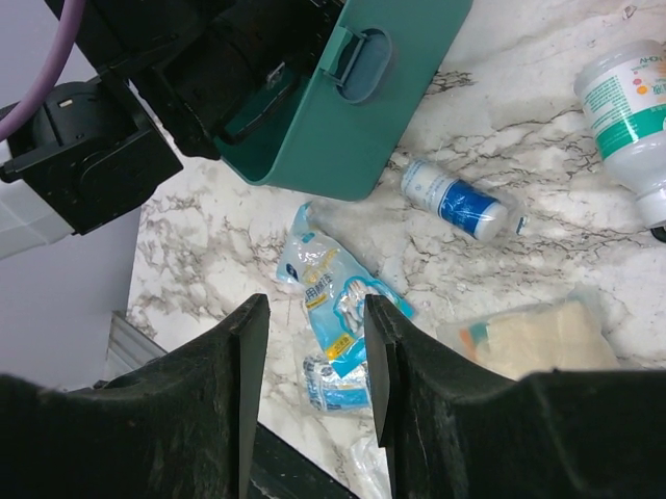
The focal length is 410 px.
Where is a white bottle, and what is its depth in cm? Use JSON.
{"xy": [442, 194], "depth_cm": 30.0}
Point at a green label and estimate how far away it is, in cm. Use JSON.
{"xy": [648, 122], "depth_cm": 21.3}
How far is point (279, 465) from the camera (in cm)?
44.3
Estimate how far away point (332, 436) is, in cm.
39.8
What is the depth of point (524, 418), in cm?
3.5
